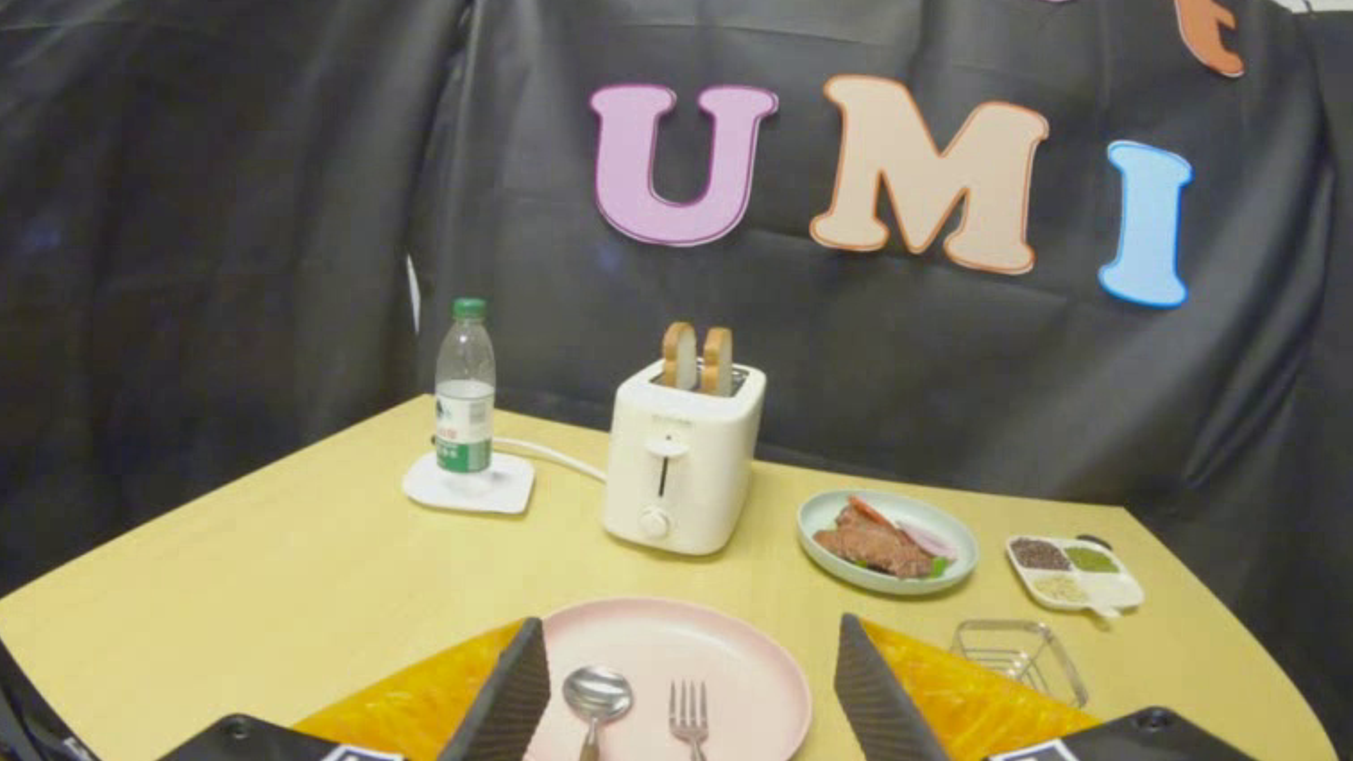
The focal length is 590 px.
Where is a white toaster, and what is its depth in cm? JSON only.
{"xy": [682, 439], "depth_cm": 50.0}
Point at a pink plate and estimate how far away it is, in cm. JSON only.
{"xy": [659, 640], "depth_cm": 40.5}
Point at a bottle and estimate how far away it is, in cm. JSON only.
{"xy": [468, 353], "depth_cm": 54.0}
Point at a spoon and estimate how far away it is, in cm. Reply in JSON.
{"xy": [595, 690], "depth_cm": 33.5}
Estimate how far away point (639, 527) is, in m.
0.534
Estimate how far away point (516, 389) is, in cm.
101.1
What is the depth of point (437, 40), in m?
0.778
